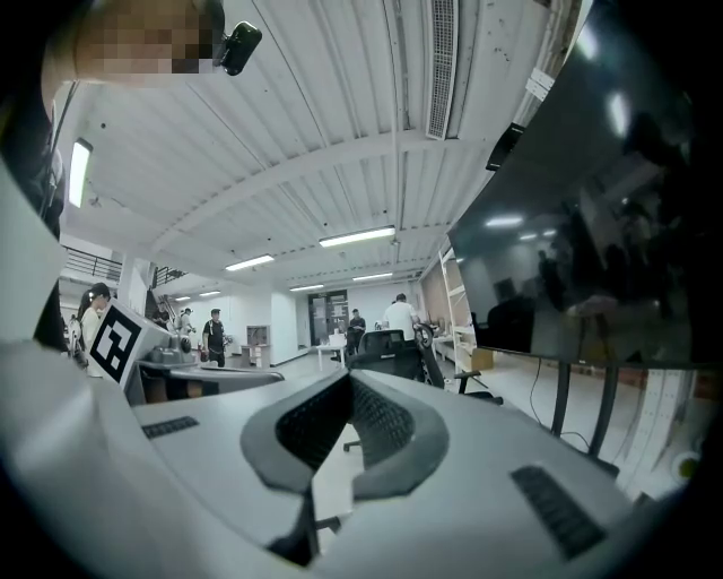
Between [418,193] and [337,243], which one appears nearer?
[418,193]

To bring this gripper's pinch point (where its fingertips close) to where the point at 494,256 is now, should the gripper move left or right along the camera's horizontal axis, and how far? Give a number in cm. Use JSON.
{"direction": "right", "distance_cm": 60.0}

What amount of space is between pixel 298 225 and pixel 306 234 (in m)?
0.330

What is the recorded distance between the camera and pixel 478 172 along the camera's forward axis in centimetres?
166.5

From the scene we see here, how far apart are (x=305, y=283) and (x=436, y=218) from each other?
3.657 meters

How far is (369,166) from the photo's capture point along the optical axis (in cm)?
168.7

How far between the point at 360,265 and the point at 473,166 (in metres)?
3.479

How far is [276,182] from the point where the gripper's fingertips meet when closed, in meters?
1.938

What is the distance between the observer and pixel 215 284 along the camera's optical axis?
4.489 metres

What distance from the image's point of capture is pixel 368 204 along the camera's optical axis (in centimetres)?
233.9

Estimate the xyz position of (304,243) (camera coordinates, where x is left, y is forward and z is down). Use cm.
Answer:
(98.8, 330.6, -90.7)

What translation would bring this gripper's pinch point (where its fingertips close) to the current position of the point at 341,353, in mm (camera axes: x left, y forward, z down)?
(230, 3167, 1232)

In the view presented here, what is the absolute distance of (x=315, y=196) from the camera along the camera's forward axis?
2086 mm

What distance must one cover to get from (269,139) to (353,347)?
143.17 inches

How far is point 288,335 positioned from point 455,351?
448.0 centimetres

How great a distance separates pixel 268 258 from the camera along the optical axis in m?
2.786

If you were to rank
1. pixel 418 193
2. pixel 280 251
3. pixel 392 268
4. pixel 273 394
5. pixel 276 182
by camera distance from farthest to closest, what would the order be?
1. pixel 392 268
2. pixel 280 251
3. pixel 418 193
4. pixel 276 182
5. pixel 273 394

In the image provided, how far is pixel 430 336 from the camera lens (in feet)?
3.531

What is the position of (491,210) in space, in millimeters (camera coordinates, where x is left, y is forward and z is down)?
(-562, 548, -317)

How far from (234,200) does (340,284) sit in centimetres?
341.3

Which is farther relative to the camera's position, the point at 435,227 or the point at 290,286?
the point at 290,286

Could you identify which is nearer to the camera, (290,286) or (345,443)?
(345,443)

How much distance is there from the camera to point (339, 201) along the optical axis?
2.252 metres

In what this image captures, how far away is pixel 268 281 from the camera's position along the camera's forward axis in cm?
465.5

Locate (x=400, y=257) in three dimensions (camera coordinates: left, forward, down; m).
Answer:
(-1.244, 4.414, -0.839)

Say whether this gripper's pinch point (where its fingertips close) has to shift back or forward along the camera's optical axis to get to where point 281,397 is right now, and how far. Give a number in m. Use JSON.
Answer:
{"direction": "back", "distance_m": 0.038}

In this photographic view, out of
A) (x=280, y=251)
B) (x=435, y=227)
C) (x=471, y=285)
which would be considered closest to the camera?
(x=471, y=285)
